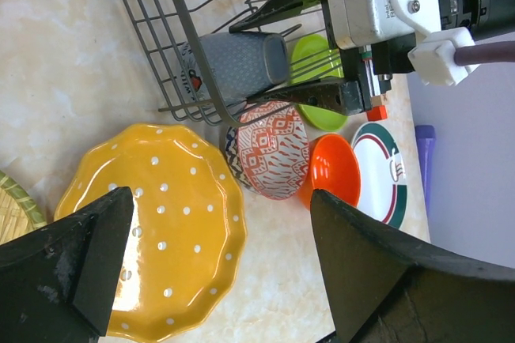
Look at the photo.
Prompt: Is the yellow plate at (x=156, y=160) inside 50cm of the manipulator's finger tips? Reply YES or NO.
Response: YES

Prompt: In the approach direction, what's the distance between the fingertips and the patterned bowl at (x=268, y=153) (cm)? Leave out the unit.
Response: 19.3

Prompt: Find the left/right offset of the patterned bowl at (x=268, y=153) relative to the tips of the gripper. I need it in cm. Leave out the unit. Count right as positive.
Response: +6.1

